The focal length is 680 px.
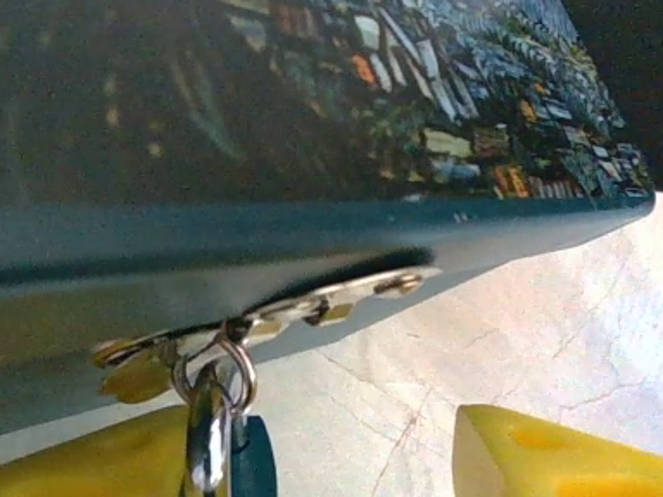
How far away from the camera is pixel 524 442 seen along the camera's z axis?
8.2 cm

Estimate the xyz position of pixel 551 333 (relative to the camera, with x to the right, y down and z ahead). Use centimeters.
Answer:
(7.7, 3.0, 24.3)

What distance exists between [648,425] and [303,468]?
0.636 feet

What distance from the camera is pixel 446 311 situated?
7.72 inches

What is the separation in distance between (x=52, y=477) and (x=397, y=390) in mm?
103

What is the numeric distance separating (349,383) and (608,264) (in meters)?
0.215

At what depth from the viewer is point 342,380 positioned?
152 millimetres

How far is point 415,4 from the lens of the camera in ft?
0.253

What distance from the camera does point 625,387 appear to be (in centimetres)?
27.4

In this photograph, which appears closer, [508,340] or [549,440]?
[549,440]

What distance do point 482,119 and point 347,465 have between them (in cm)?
8.9

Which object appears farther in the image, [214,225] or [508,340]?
[508,340]

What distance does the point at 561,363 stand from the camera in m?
0.239

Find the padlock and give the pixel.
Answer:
(223, 496)

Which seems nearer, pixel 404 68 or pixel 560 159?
pixel 404 68

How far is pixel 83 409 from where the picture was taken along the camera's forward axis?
4.01 inches

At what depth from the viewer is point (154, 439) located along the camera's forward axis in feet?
0.267

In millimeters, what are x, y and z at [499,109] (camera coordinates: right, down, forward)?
(21, -17, 83)
